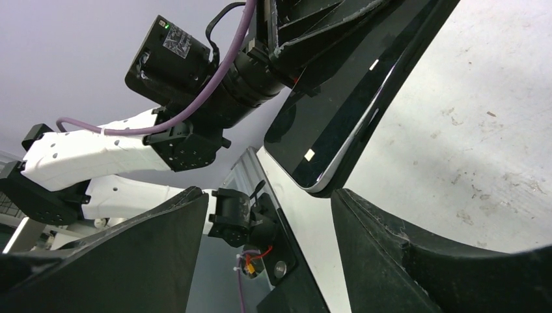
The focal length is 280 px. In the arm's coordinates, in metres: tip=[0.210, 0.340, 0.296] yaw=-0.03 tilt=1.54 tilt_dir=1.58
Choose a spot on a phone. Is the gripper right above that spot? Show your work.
Phone: pixel (323, 127)
Where the gripper would land: (466, 283)
Gap right in the image: about 0.025 m, ignoring height (the point only appears left of the landing spot because of the viewpoint)
Gap up in the image: about 0.043 m
Image right, in the arm's axes = (cos(yaw), sin(yaw)) = (cos(-0.03), sin(-0.03)) = (1.000, -0.030)
Image up, in the arm's axes = (-sin(yaw), cos(yaw)) = (0.030, 1.000)
Move = gap right * image right + gap up * image up = 0.025 * (1.000, -0.030) + 0.043 * (0.030, 1.000) = (0.026, 0.042) m
Goal = tip + move = (0.210, 0.340) + (0.026, 0.042) = (0.236, 0.382) m
Length of the move = sqrt(0.026^2 + 0.042^2) = 0.049 m
Lined up (within 0.02 m)? 0.049 >= 0.02, so no
